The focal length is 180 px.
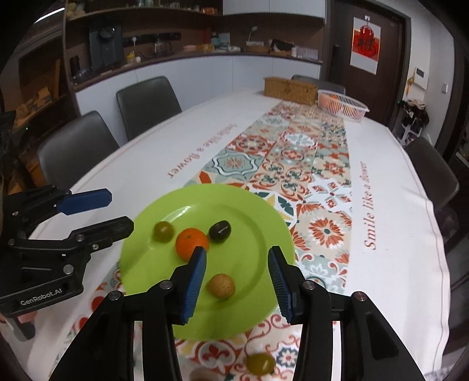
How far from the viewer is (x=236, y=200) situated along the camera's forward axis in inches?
10.43

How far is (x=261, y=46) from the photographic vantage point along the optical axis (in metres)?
1.340

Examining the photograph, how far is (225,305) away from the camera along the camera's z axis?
6.69 inches

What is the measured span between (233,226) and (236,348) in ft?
0.516

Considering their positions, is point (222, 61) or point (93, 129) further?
point (222, 61)

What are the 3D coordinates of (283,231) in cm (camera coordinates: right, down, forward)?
(5.8, 3.8, 22.3)

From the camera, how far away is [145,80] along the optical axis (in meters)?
0.774

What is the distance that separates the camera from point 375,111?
4.839 ft

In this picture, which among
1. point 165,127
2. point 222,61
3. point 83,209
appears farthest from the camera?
point 222,61

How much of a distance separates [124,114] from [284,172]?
878mm

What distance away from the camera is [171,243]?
22.6cm

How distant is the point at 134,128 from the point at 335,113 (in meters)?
0.986

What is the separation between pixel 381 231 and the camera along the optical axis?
0.240m

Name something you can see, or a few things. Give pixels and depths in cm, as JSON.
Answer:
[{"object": "green plate", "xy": [264, 222], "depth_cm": 23.7}]

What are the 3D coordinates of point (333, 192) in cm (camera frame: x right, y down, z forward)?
(18.2, -1.8, 30.5)

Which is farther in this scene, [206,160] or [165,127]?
[165,127]

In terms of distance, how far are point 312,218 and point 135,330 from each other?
0.291m

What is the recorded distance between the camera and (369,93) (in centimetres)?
137.4
